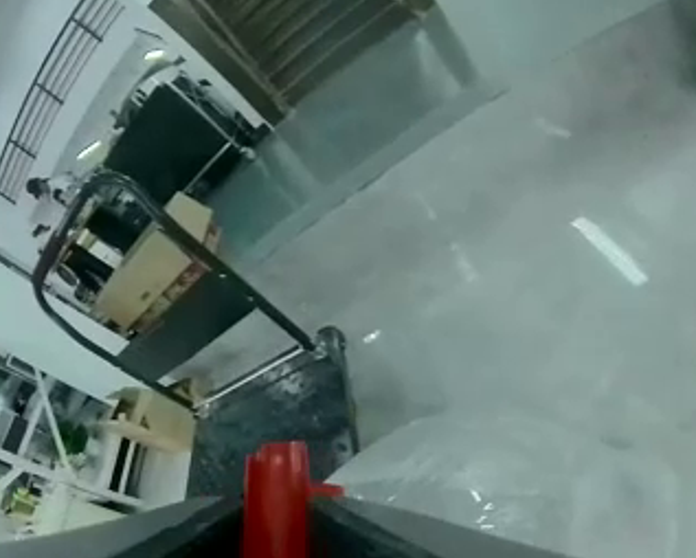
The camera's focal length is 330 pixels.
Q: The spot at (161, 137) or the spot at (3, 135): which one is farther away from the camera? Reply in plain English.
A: The spot at (3, 135), it's more distant.
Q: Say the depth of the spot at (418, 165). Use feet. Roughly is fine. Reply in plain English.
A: It's 3 feet away.
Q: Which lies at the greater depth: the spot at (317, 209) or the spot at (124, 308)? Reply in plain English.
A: I think the spot at (124, 308).
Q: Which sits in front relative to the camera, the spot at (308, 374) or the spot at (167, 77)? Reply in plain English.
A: The spot at (308, 374) is in front.
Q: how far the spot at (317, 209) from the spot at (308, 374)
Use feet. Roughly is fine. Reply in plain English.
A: Looks like 2 feet.
